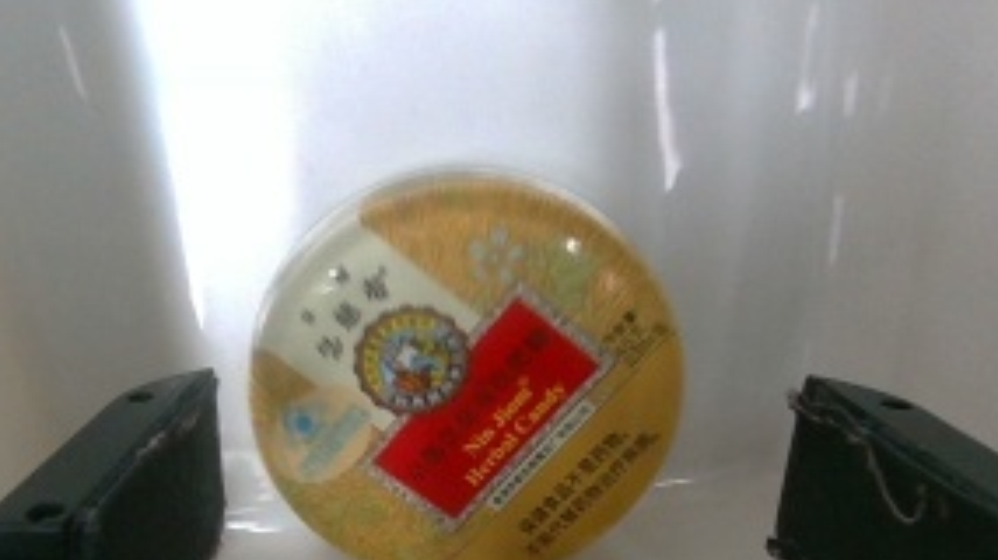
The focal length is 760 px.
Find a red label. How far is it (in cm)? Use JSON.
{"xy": [449, 449], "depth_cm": 12.4}
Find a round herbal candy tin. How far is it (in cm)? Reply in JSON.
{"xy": [470, 358], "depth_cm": 11.9}
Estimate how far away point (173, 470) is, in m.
0.09
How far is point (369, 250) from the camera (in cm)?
11.3
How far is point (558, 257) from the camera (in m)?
0.11
